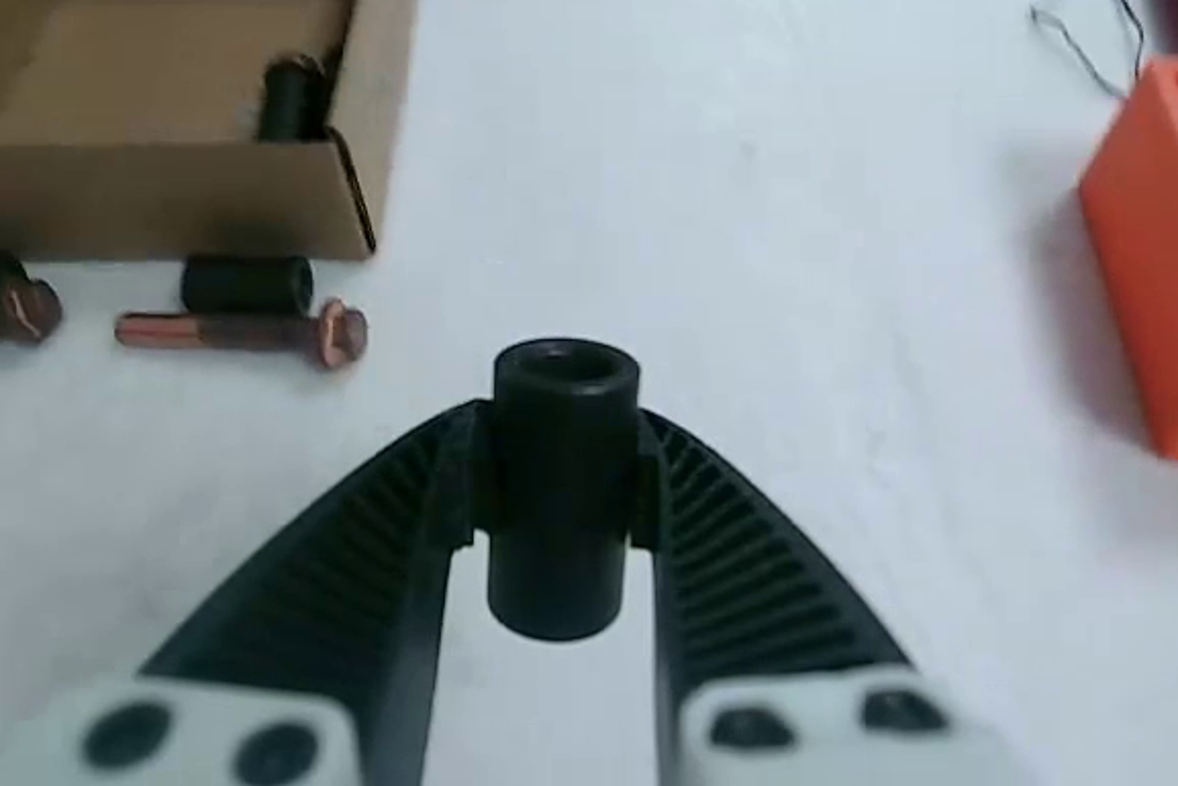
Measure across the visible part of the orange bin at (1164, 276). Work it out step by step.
True size ~ 11.0 cm
Opposite edges: (1151, 62), (1151, 444)
Apparent size = 444 - 62 = 382 px
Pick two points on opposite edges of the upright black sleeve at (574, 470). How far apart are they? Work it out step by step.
True size ~ 4.4 cm
Opposite edges: (560, 642), (585, 339)
Apparent size = sqrt((585 - 560)**2 + (642 - 339)**2) = 304 px
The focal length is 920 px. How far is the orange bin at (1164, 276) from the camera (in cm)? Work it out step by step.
Distance = focal length * true size / apparent size = 920 * 11.0 / 382 = 26.5 cm
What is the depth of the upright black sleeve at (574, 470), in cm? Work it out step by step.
Distance = focal length * true size / apparent size = 920 * 4.4 / 304 = 13.3 cm
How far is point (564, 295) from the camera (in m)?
0.283
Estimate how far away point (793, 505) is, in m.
0.241
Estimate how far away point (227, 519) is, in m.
0.243
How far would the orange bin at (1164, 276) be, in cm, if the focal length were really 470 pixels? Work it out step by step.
Distance = focal length * true size / apparent size = 470 * 11.0 / 382 = 13.5 cm
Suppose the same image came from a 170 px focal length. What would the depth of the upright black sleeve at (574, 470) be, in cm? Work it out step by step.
Distance = focal length * true size / apparent size = 170 * 4.4 / 304 = 2.5 cm
